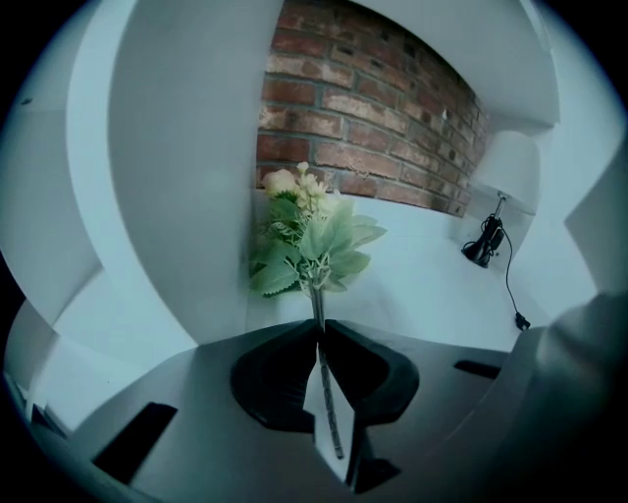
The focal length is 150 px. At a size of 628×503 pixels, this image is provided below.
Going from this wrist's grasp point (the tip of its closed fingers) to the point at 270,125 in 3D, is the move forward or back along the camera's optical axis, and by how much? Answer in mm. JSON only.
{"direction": "forward", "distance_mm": 111}

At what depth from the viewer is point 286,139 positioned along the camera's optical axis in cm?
24.3

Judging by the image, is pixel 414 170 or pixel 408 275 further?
pixel 414 170

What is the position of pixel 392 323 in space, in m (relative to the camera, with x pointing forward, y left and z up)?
(0.140, -0.082, -0.079)

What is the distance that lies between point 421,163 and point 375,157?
16.5cm

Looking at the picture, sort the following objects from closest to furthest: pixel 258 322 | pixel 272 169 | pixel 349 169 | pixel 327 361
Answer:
pixel 327 361 → pixel 258 322 → pixel 272 169 → pixel 349 169

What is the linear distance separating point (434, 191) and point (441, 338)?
472 millimetres

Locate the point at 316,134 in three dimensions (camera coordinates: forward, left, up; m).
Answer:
(0.250, 0.000, 0.230)

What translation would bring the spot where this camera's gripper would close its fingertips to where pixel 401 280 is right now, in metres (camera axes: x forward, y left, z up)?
(0.090, -0.118, 0.008)

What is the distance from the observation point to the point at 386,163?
31.6 centimetres

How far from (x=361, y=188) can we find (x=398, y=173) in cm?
11.9

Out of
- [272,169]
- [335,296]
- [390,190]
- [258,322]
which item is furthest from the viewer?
[390,190]

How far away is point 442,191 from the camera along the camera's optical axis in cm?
40.5

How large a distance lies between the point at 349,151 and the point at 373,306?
1.001 ft

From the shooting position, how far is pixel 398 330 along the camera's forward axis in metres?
0.133

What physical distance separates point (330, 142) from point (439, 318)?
0.354m

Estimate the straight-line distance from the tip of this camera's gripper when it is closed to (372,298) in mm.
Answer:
82

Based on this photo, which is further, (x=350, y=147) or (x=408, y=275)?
(x=350, y=147)

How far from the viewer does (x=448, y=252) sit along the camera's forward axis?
310mm

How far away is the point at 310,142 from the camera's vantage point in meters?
0.258

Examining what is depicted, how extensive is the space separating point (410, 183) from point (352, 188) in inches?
7.50

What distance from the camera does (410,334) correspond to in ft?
0.426

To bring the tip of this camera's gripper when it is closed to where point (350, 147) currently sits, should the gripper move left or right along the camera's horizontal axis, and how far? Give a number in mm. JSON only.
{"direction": "right", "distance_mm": 66}

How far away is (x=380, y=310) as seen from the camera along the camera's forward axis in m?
0.153

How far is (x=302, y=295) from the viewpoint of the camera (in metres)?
0.157

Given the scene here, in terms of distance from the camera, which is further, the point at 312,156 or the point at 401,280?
the point at 312,156

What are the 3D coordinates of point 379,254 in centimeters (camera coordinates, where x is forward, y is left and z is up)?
(24.4, -10.8, -0.9)
